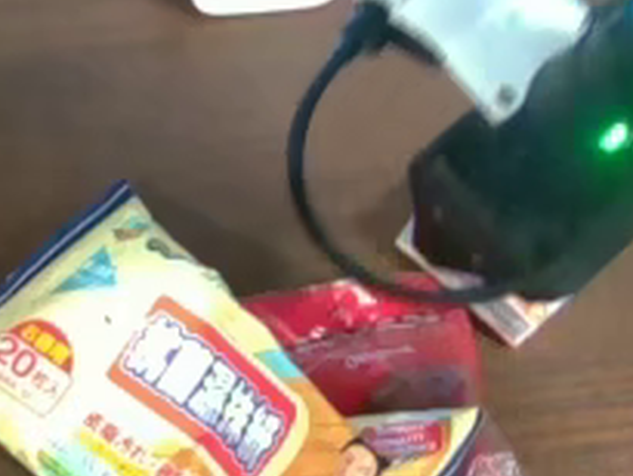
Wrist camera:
(1) Give me the range from the camera to the spot at pixel 44,409. Measure in millimeters.
Solution: 388 millimeters
(2) What's the distance from my viewpoint to the spot at pixel 477,381? Measure in millimeters.
Solution: 443 millimeters
(3) Distance of the spot at pixel 245,106 from the lens? Measure in millimeters.
Solution: 548 millimeters
(4) What's the distance to the spot at pixel 517,115 from the camera position? Measure in millimeters.
Solution: 355 millimeters
(5) Tell me if the spot at pixel 279,428 is nearer to the camera than 600 millimeters.
Solution: Yes
(6) Distance of the spot at pixel 585,171 from the lens? Measure in millimeters.
Solution: 336 millimeters
(7) Please report the distance between the lens and the spot at pixel 504,233. Measure in millimeters.
Solution: 350 millimeters
